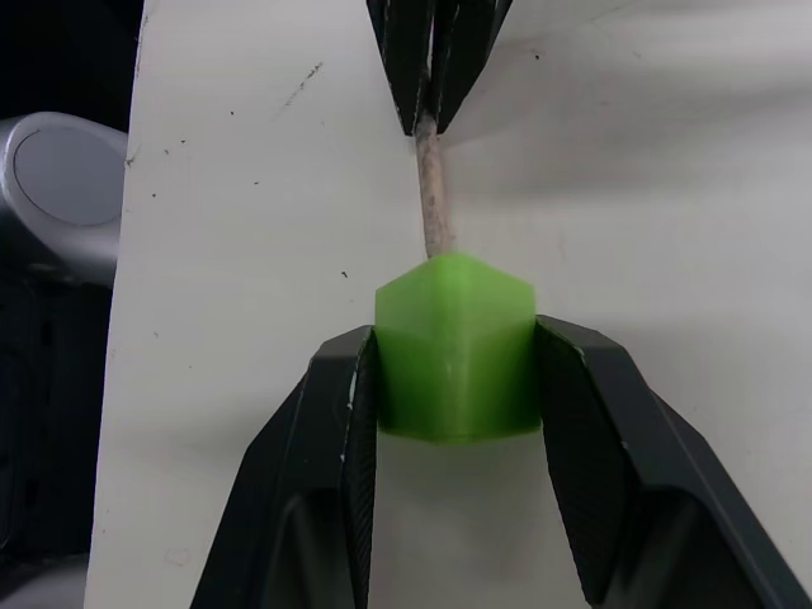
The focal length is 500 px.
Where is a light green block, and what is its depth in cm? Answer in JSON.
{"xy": [454, 320], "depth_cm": 8.1}
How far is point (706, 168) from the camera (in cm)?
10.8
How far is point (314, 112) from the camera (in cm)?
12.3
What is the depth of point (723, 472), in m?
0.06
